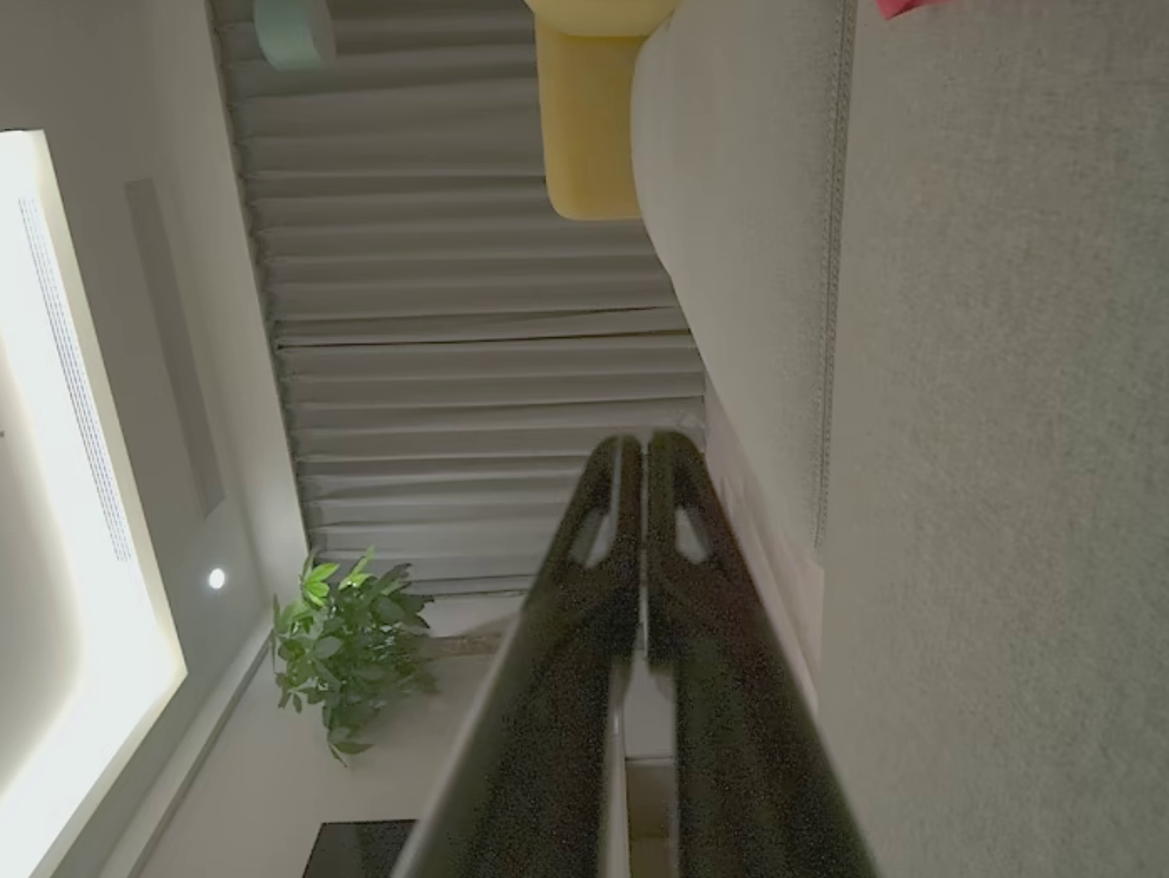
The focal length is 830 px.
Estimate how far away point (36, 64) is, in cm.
273.0
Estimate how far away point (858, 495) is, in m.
0.38
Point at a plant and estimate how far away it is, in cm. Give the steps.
Position in the image: (347, 632)
Edges: (281, 702), (411, 591)
Apparent size = √((411 - 281)² + (702 - 591)²) = 171 px
Actual size ≈ 70.9 cm
Depth = focal length × actual size / apparent size = 830 × 70.9 / 171 = 344.1 cm
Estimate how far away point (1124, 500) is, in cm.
17.6
